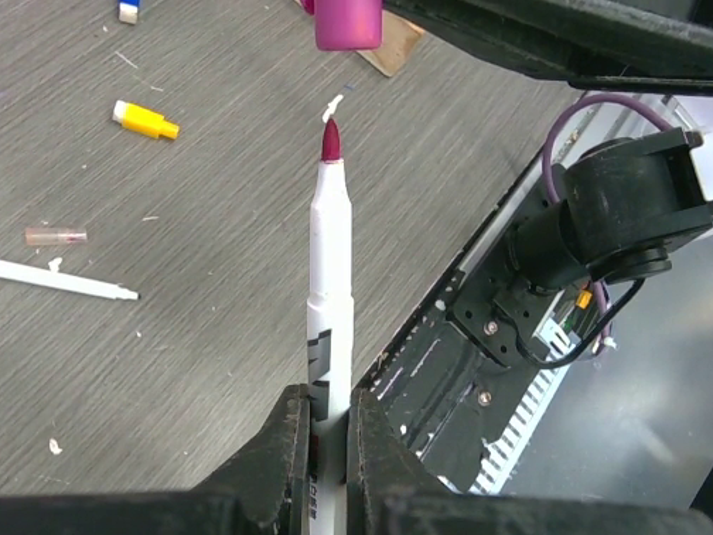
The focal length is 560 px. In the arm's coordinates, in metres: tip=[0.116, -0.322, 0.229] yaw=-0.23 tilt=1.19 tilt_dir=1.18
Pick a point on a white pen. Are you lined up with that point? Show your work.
White pen: at (0, 268)
Going straight down, the gripper lands at: (193, 452)
Gap right in the image ~ -0.117 m
Gap up in the image ~ 0.097 m
Image right, in the arm's axes = (cos(yaw), sin(yaw)) = (cos(-0.23), sin(-0.23)) = (0.974, -0.228)
Image up, in the arm's axes = (-sin(yaw), cos(yaw)) = (0.228, 0.974)
Move = gap right * image right + gap up * image up = -0.117 * (0.974, -0.228) + 0.097 * (0.228, 0.974) = (-0.092, 0.121) m
New position = tip + move = (0.116, -0.322) + (-0.092, 0.121) = (0.024, -0.201) m
Distance to move = sqrt((-0.092)**2 + 0.121**2) = 0.152 m
Lined up (within 0.02 m)? 0.152 >= 0.02, so no
